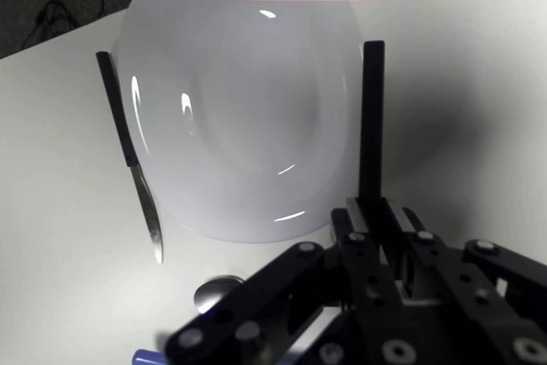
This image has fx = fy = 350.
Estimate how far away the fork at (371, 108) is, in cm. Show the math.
Real span ≈ 7.5 cm
Edges: (369, 201), (374, 40)
Apparent span = √((374 − 369)² + (201 − 40)²) = 161 px
Distance from the camera = focal length × real span ÷ apparent span = 350 × 7.5 ÷ 161 = 16.3 cm
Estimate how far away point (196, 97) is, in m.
0.303
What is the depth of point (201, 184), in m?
0.310
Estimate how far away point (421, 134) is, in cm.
23.7
